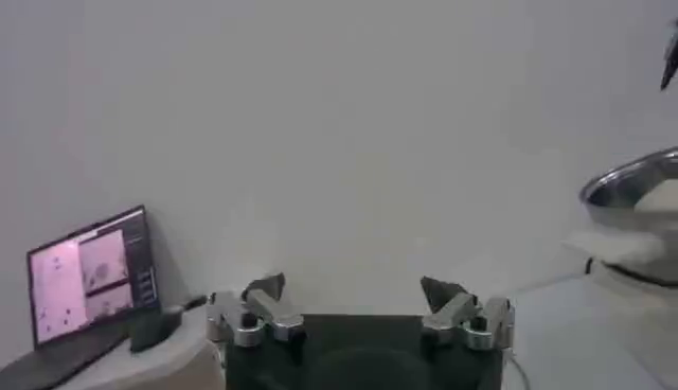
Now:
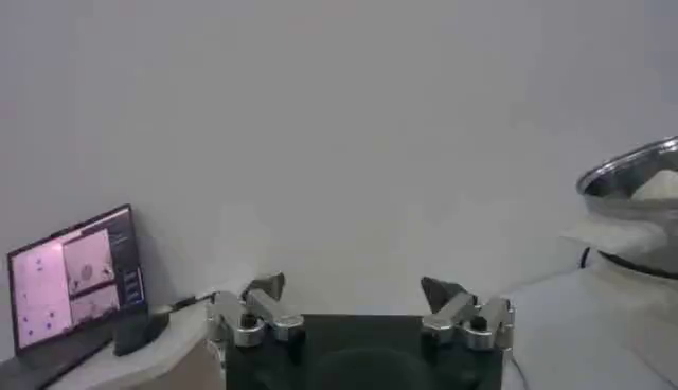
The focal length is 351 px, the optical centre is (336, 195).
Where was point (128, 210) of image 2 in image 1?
[142, 211]
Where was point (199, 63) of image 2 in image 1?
[212, 68]
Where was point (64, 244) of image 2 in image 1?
[80, 243]
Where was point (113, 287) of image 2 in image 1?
[127, 286]
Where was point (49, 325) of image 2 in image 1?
[66, 322]
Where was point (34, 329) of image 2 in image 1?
[52, 324]
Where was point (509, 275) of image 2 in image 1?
[514, 279]
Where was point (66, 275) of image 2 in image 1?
[82, 273]
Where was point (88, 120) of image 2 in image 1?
[104, 123]
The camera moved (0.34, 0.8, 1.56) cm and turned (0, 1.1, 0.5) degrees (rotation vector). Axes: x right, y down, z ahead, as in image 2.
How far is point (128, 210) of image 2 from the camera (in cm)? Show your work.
Same point in image 1: (142, 211)
Lens distortion: small
With the camera's turn undone = (142, 211) rotated by (0, -1.1, -0.5) degrees = (133, 213)
Disparity in x = 133 − 128 = 5 px, too small to triangulate
Estimated depth ≈ 78.0 cm
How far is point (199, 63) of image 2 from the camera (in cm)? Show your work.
Same point in image 1: (212, 68)
Lens distortion: small
With the camera's turn undone = (212, 68) rotated by (0, -1.1, -0.5) degrees = (203, 68)
Disparity in y = 68 − 63 = 5 px, too small to triangulate
Estimated depth ≈ 73.1 cm
